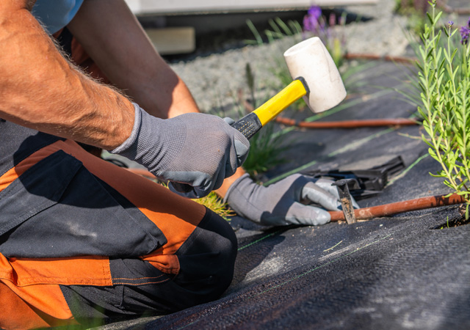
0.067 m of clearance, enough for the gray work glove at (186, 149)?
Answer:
no
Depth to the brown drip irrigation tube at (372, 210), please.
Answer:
1.107 m
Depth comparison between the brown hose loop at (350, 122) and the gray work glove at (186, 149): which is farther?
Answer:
the brown hose loop
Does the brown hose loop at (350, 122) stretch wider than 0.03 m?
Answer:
no
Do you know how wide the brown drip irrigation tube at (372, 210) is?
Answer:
0.014 m
